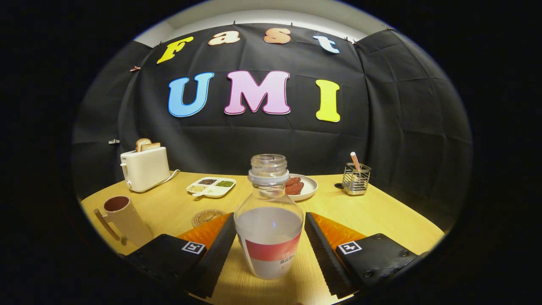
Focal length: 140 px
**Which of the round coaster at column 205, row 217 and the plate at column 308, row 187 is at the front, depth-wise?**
the round coaster

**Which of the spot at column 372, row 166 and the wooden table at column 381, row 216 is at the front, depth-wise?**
the wooden table at column 381, row 216

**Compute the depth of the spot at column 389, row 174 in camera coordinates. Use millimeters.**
The spot at column 389, row 174 sits about 622 mm away.

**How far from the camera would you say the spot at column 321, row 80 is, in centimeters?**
The camera is 66.9 cm from the spot at column 321, row 80.

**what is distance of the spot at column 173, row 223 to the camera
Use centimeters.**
It's 22.2 cm away.

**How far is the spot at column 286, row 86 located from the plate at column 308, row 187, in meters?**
Roughly 0.599 m in a straight line.

